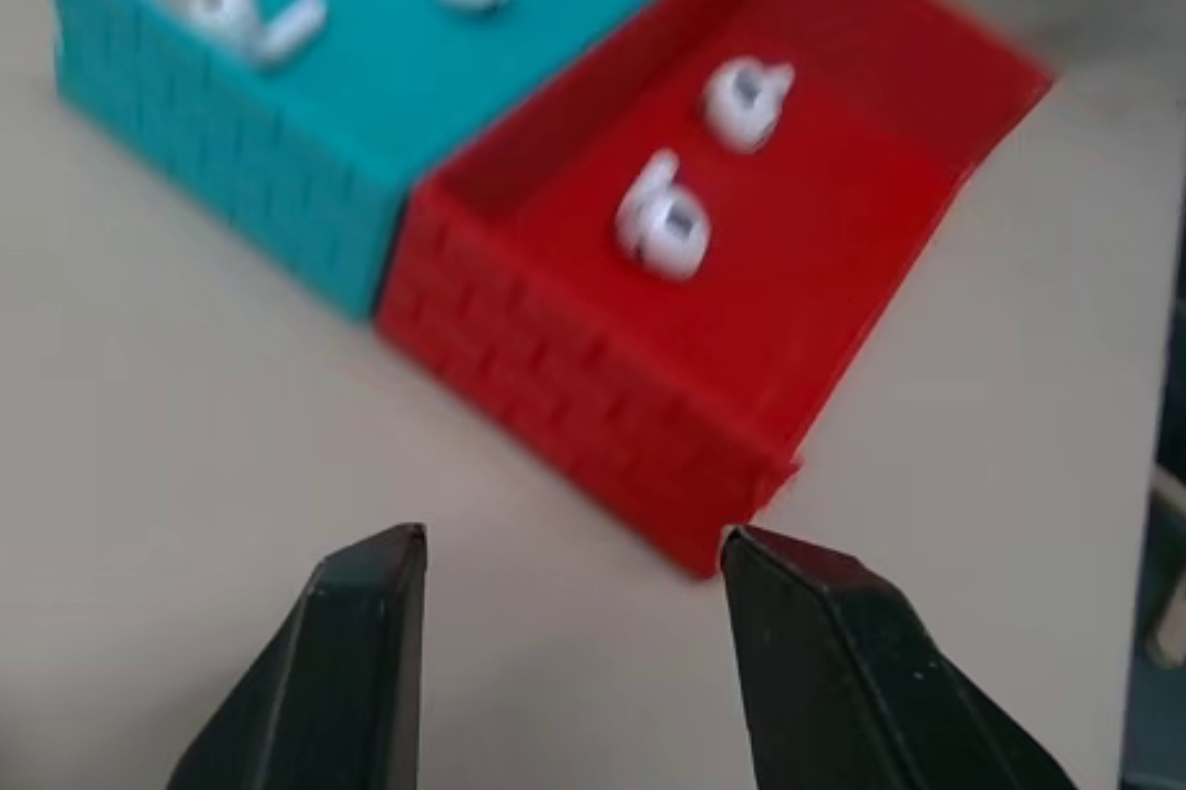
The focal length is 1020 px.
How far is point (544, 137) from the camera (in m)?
0.184
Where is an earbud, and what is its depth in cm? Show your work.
Pixel: (747, 91)
Opposite edges: (705, 86), (778, 114)
Size in the image = √((778 − 705)² + (114 − 86)²) = 78 px
Actual size ≈ 1.7 cm
Depth = focal length × actual size ÷ size in the image = 1020 × 1.7 ÷ 78 = 22.2 cm
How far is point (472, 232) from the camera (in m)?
0.149
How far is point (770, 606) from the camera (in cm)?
8.6
